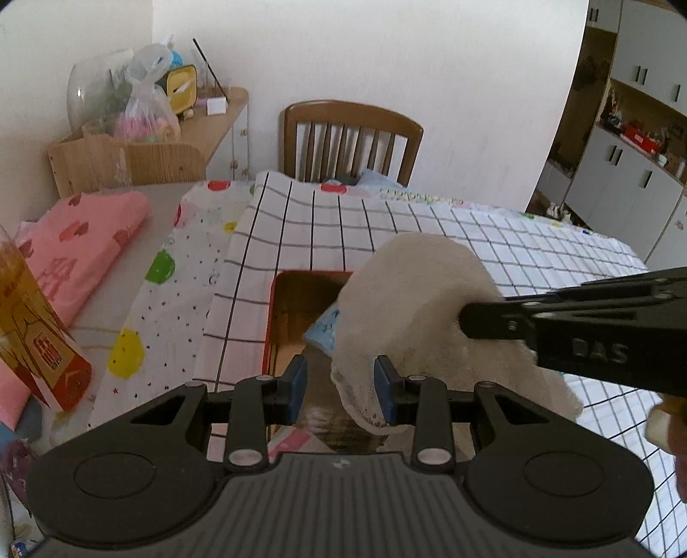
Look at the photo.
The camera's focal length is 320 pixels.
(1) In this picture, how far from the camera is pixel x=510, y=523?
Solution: about 1.4 in
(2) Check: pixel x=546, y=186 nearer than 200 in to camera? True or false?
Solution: true
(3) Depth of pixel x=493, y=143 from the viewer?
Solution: about 43.9 in
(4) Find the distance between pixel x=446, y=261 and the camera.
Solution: about 6.6 in
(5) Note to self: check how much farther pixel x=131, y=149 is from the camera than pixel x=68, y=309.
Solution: about 6.9 in
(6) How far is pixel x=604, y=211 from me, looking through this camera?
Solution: about 72.1 in
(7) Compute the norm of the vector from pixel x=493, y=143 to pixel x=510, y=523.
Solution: about 54.3 in
